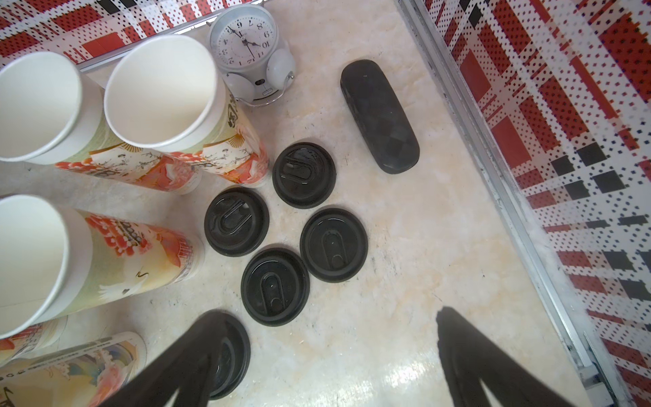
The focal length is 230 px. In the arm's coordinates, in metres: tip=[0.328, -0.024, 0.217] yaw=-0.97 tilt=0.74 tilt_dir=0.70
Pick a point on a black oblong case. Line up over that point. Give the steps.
Black oblong case: at (378, 117)
Where the gripper would land: (343, 288)
Gap right in the image ~ 0.051 m
Gap up in the image ~ 0.202 m
Image right, in the arm's axes = (cos(yaw), sin(yaw)) = (cos(-0.97), sin(-0.97)) = (0.565, -0.825)
Image up, in the arm's axes = (-sin(yaw), cos(yaw)) = (0.825, 0.565)
Move = gap right * image right + gap up * image up = 0.051 * (0.565, -0.825) + 0.202 * (0.825, 0.565) = (0.195, 0.072) m
Goal = tip + move = (0.328, -0.024) + (0.195, 0.072) = (0.523, 0.048) m
Distance to move = sqrt(0.195**2 + 0.072**2) = 0.208 m
Already lined up (within 0.02 m)? 0.208 >= 0.02, so no
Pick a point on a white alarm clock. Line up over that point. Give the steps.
White alarm clock: at (252, 45)
Where the gripper would land: (343, 288)
Gap right in the image ~ -0.123 m
Gap up in the image ~ 0.310 m
Image right, in the arm's axes = (cos(yaw), sin(yaw)) = (cos(-0.97), sin(-0.97)) = (0.565, -0.825)
Image up, in the arm's axes = (-sin(yaw), cos(yaw)) = (0.825, 0.565)
Move = gap right * image right + gap up * image up = -0.123 * (0.565, -0.825) + 0.310 * (0.825, 0.565) = (0.186, 0.277) m
Goal = tip + move = (0.328, -0.024) + (0.186, 0.277) = (0.514, 0.253) m
Distance to move = sqrt(0.186**2 + 0.277**2) = 0.334 m
Already lined up (within 0.02 m)? 0.334 >= 0.02, so no
